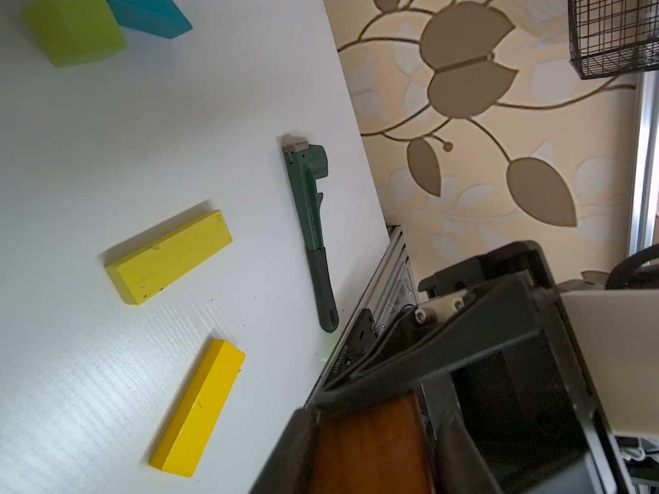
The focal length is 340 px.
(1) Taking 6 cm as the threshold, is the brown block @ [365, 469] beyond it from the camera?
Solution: Yes
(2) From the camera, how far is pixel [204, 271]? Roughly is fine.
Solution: 30 cm
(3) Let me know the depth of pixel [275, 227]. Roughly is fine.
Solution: 37 cm
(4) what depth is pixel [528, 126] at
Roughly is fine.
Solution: 49 cm
